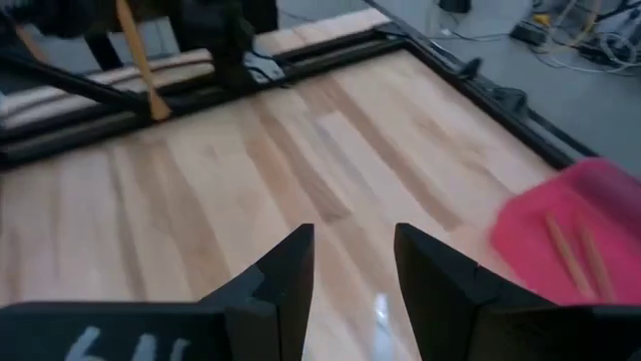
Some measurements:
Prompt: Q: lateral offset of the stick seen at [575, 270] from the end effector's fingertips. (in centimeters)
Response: It comes to 29.8 centimetres to the right.

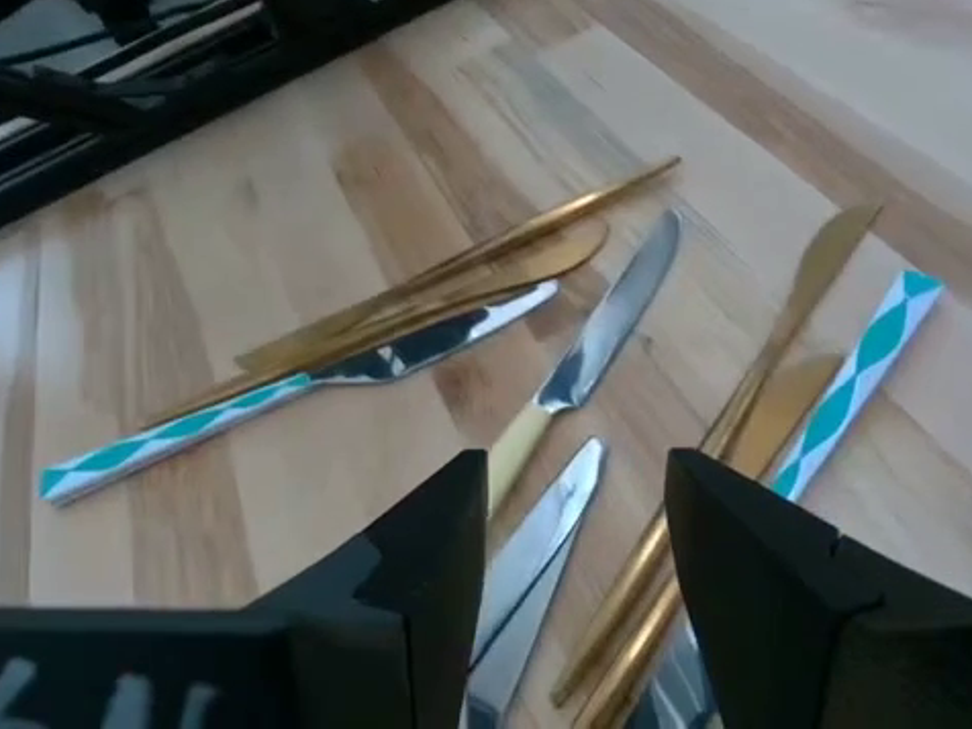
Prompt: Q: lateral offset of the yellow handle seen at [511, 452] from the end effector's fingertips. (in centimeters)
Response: It comes to 1.3 centimetres to the left.

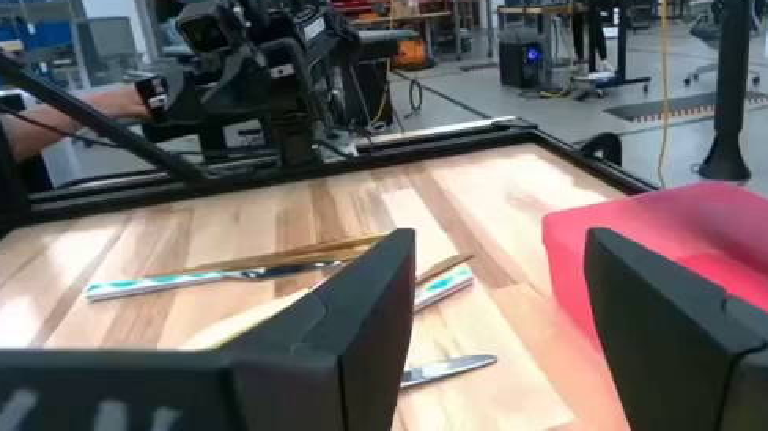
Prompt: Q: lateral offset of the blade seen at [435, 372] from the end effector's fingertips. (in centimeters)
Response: It comes to 2.4 centimetres to the left.

